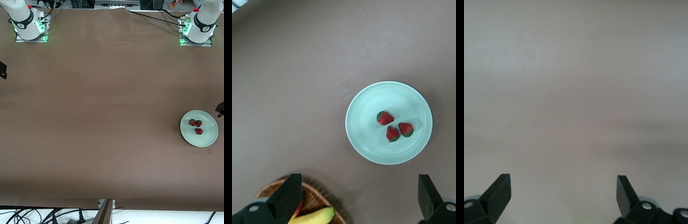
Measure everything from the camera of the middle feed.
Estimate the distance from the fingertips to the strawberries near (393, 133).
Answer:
282 millimeters
